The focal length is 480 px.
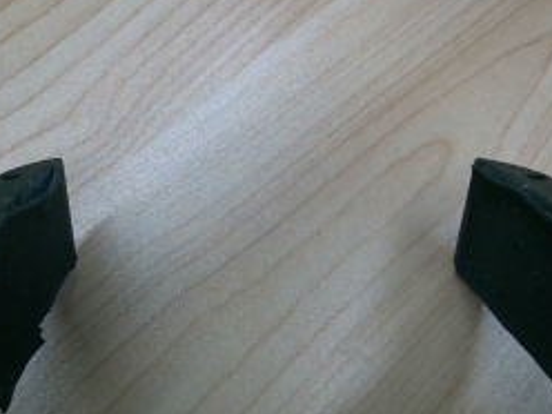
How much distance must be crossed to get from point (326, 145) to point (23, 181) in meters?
0.07

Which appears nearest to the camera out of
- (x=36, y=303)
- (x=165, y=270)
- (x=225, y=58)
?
(x=36, y=303)

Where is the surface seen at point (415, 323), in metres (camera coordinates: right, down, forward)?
(0.028, 0.024, 0.102)

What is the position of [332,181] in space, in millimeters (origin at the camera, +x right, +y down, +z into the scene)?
(13, -6, 112)

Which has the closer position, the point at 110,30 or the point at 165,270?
the point at 165,270

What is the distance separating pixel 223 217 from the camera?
0.11 meters

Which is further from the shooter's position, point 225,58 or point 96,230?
point 225,58

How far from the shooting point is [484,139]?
0.12 metres

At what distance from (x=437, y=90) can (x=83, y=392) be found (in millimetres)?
107

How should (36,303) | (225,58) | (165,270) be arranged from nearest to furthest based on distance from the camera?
1. (36,303)
2. (165,270)
3. (225,58)

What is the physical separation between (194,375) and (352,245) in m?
0.04

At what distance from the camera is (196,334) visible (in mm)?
96

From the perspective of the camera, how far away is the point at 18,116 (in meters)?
0.11

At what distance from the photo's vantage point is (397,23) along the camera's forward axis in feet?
0.43

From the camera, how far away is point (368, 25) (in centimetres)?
13.1

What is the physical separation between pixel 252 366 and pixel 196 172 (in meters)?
0.04

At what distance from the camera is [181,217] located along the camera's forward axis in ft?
0.34

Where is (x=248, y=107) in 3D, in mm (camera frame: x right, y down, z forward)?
(-7, -24, 118)

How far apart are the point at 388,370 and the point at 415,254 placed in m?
0.03

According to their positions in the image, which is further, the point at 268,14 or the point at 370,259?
the point at 268,14

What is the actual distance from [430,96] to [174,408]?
94mm

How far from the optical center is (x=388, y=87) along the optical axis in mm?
124

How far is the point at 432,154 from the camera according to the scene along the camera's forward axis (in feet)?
0.39
